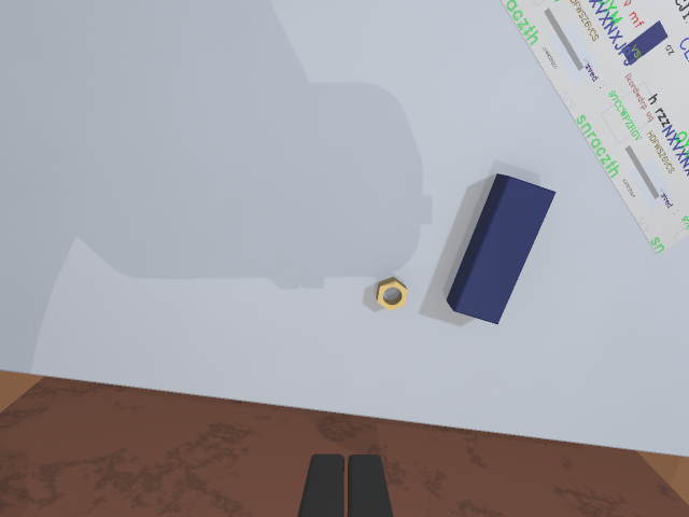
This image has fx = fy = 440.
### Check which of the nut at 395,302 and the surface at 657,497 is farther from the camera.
the surface at 657,497

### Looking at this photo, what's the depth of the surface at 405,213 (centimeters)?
approximately 19.8cm

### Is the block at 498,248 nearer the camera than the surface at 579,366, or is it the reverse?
the block at 498,248

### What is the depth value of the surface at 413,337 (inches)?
approximately 8.4in

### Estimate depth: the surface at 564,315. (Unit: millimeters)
approximately 213mm

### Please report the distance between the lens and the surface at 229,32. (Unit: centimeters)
approximately 17.7cm

